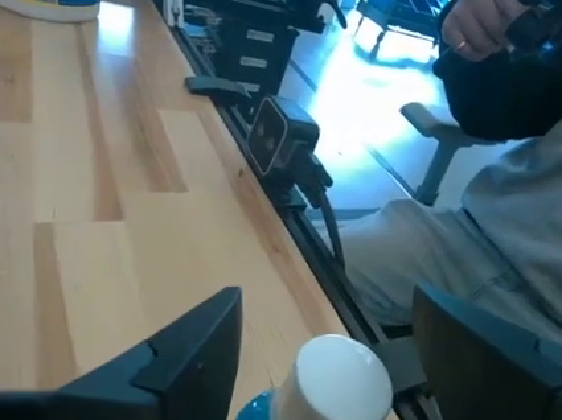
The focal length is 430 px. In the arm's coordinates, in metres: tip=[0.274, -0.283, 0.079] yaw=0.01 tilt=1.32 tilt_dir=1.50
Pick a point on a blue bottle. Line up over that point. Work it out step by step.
Blue bottle: at (318, 408)
Spot straight below the gripper: below the image
Error right in the image ~ -0.006 m
Error up in the image ~ -0.032 m, after correcting for the viewing angle (in raw pixels, the point is above the landing spot)
Image right, in the arm's axes = (cos(yaw), sin(yaw)) = (cos(0.01), sin(0.01)) = (1.000, 0.010)
Image up, in the arm's axes = (-sin(yaw), cos(yaw)) = (-0.010, 1.000)
Move = error right * image right + error up * image up = -0.006 * (1.000, 0.010) + (-0.032) * (-0.010, 1.000) = (-0.006, -0.032) m
New position = tip + move = (0.274, -0.283) + (-0.006, -0.032) = (0.268, -0.315) m
Distance to move = sqrt((-0.006)**2 + (-0.032)**2) = 0.033 m
Already lined up (within 0.02 m)? 0.033 >= 0.02, so no
